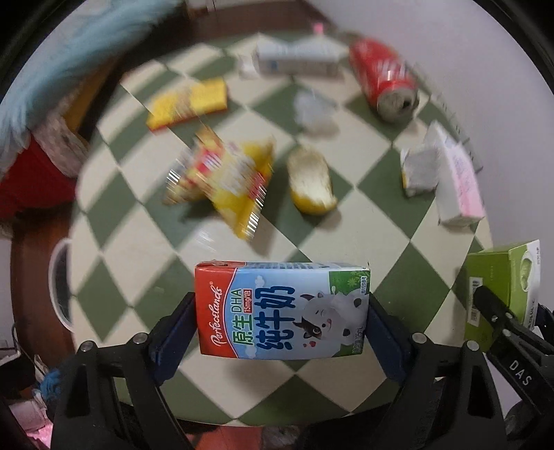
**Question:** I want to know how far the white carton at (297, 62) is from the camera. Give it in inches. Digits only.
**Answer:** 8.9

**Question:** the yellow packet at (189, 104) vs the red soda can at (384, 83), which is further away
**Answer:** yellow packet

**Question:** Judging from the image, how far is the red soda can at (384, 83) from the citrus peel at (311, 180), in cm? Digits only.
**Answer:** 16.0

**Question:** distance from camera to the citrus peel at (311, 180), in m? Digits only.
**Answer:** 0.195

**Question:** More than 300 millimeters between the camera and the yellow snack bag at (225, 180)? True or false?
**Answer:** false

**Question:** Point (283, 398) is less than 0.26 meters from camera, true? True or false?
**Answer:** true

